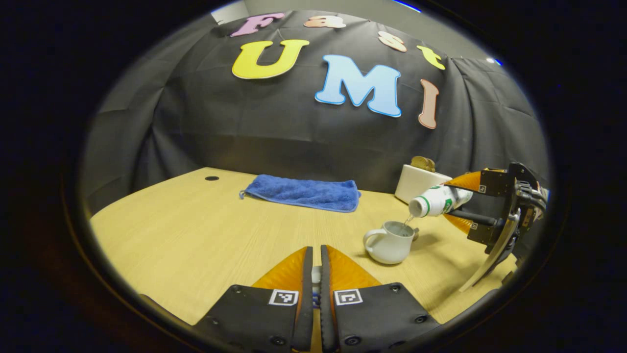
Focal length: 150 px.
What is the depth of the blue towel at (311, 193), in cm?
49.1
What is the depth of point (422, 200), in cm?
22.0
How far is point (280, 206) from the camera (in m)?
0.423
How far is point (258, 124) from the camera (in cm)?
60.1
